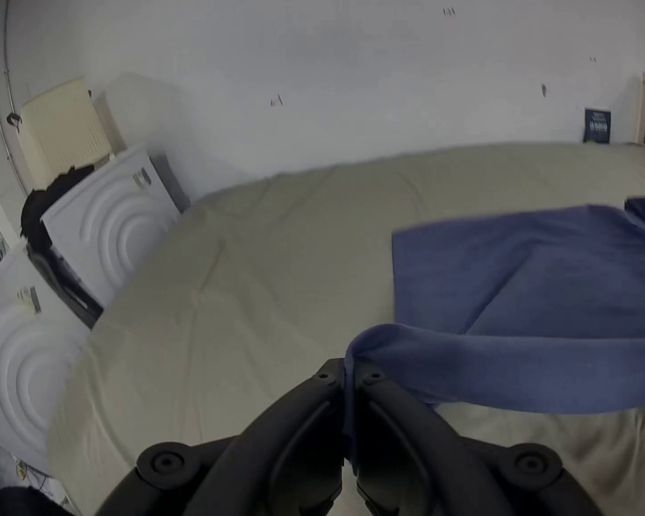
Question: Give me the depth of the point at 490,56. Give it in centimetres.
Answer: ~53.5 centimeters.

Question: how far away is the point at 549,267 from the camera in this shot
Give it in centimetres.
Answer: ~22.2 centimeters.

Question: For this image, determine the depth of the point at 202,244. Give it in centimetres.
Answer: ~62.0 centimeters.

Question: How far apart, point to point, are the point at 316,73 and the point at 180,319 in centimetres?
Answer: ~82.7 centimeters.

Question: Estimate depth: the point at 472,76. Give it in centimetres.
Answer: ~60.3 centimeters.

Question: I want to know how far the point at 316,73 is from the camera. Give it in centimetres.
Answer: ~71.4 centimeters.

